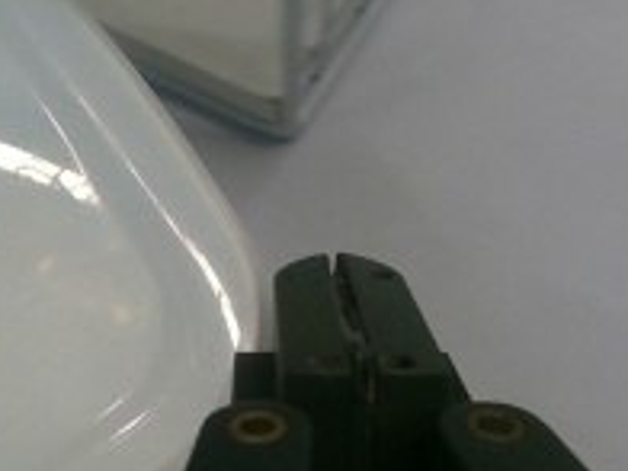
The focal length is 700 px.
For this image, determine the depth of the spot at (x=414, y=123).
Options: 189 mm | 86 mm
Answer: 189 mm
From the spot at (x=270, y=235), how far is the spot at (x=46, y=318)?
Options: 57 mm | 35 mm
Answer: 57 mm
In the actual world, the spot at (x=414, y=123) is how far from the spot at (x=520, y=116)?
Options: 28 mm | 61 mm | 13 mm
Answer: 28 mm
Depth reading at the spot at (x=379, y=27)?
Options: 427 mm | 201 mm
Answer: 201 mm
